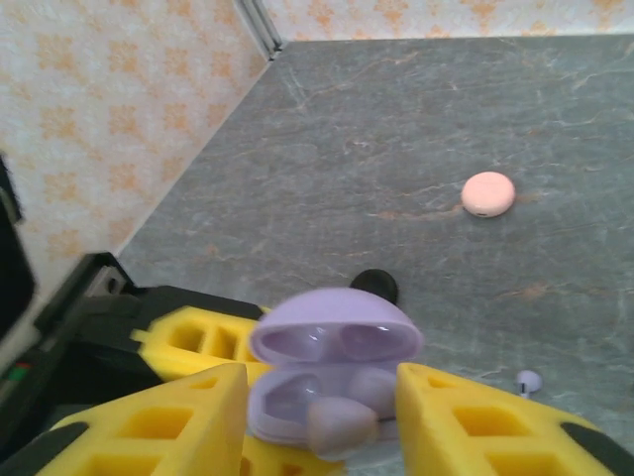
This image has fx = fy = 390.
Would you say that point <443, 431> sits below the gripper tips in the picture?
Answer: Yes.
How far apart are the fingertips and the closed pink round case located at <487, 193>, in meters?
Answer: About 0.337m.
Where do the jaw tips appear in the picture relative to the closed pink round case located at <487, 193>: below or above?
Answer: Below.
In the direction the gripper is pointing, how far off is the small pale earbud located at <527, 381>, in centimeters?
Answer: About 14.4cm.
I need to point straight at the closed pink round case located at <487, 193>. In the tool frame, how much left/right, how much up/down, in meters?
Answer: Right by 0.163m; down by 0.057m.
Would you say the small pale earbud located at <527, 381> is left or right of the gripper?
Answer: Right.
